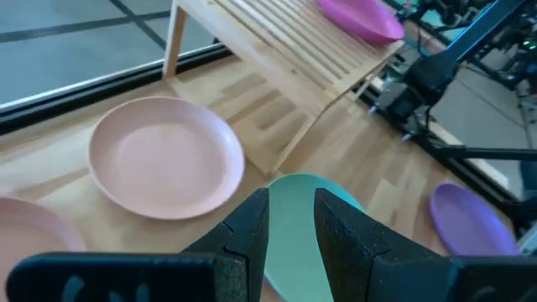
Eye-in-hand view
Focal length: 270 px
Q: how wide the pink plate at (x=166, y=156) is? (in cm) No need to be exact.
A: 19
Q: Measure the mint green plate at (x=295, y=275) to the pink plate at (x=166, y=156), straight line. (in cm) No need to be exact.
A: 24
Q: please estimate depth for the mint green plate at (x=295, y=275)
(in cm) No need to be exact.
A: 35
Q: Work out how far the pink plate at (x=166, y=156) is from the camera's viewpoint. (in cm) No need to be exact.
A: 38
